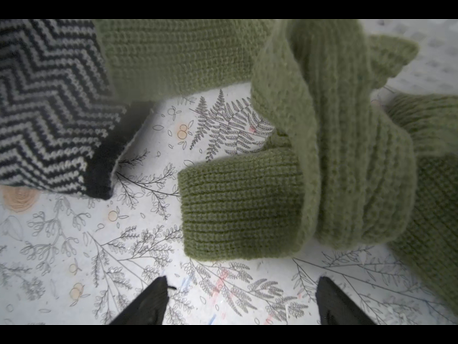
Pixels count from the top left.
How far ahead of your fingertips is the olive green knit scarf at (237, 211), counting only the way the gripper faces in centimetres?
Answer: Approx. 5.7 cm.
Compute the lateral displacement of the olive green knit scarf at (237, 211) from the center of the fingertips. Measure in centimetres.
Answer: Estimate: 0.4 cm left.
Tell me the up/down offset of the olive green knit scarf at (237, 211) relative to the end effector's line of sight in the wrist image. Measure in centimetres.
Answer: Approximately 0.4 cm up.
